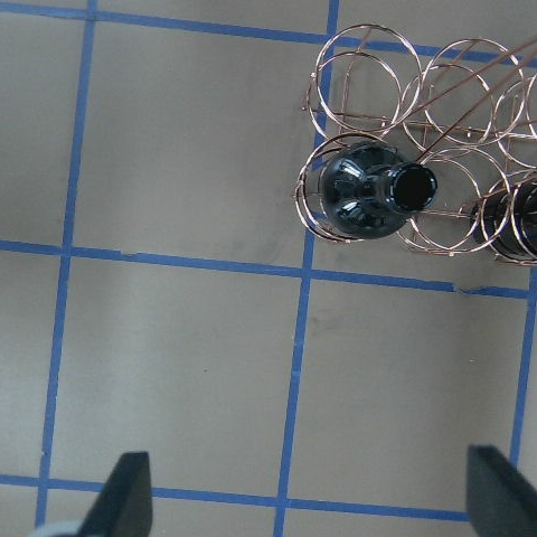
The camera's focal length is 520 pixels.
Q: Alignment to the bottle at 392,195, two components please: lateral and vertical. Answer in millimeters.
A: right by 55; up by 83
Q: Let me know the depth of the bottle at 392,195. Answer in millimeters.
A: 280
